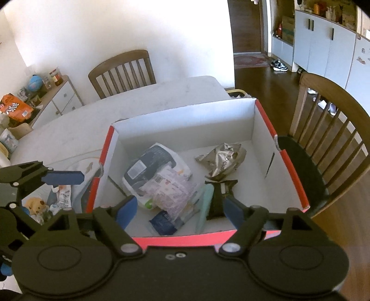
Width of the crumpled gold wrapper @ (222, 160) please. Answer in centimetres.
5.5 centimeters.
Which of the two, the mint green stick @ (204, 206) or the table @ (154, 96), is further from the camera?
The table.
How big is the crumpled gold wrapper @ (222, 160) along its longest side? Answer in centimetres.
7.9 centimeters.
